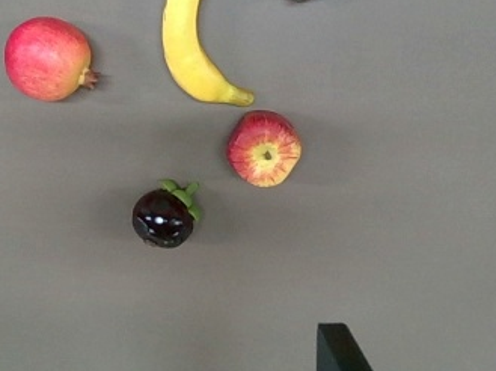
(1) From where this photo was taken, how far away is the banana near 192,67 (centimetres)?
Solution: The depth is 54.2 centimetres.
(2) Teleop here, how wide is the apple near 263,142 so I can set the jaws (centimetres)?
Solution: Around 6.4 centimetres, I'd say.
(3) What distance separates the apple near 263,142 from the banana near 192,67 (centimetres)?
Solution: Roughly 9.5 centimetres.
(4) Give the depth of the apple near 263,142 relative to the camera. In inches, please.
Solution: Estimated at 20.8 inches.
